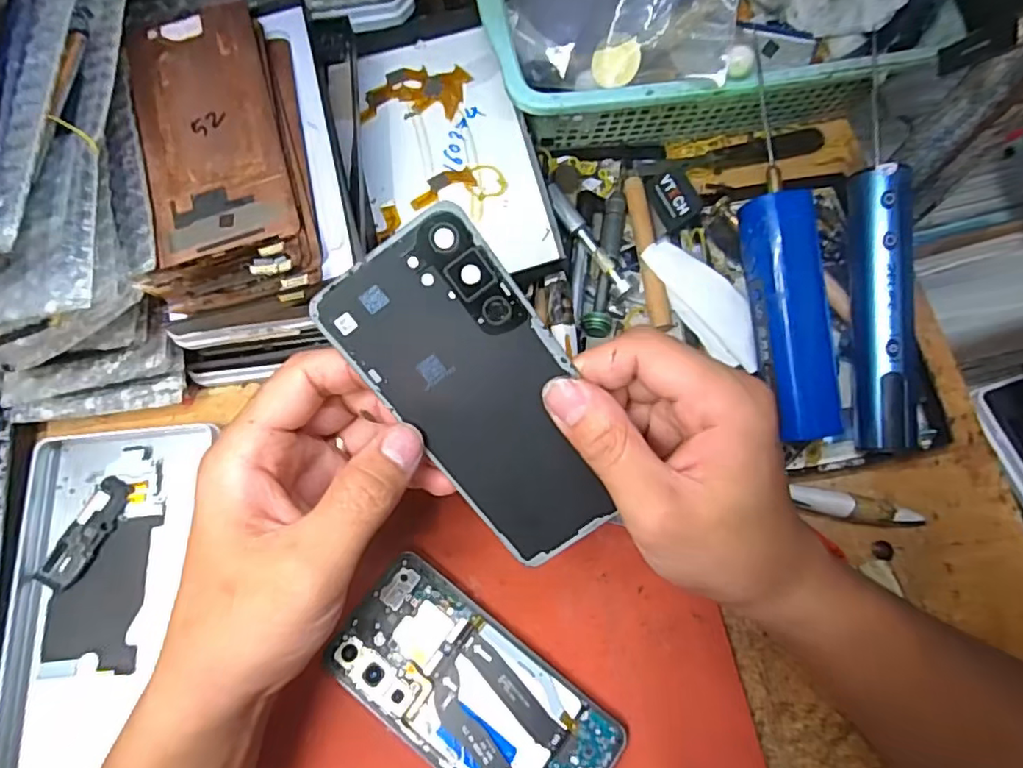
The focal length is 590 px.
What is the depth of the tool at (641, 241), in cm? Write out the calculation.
Edge pixels: (630, 175), (663, 330)
Real span parallel to the image plane ≈ 9.7 cm
Span in the image = √((663 - 630)² + (330 - 175)²) = 158 px
Depth = focal length × real span / span in the image = 590 × 9.7 / 158 = 36.2 cm
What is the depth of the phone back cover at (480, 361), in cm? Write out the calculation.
Edge pixels: (376, 248), (596, 529)
Real span parallel to the image plane ≈ 14.0 cm
Span in the image = √((596 - 376)² + (529 - 248)²) = 357 px
Depth = focal length × real span / span in the image = 590 × 14.0 / 357 = 23.1 cm
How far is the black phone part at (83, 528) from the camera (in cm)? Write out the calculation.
Edge pixels: (124, 481), (49, 587)
Real span parallel to the image plane ≈ 7.2 cm
Span in the image = √((124 - 49)² + (587 - 481)²) = 130 px
Depth = focal length × real span / span in the image = 590 × 7.2 / 130 = 32.7 cm
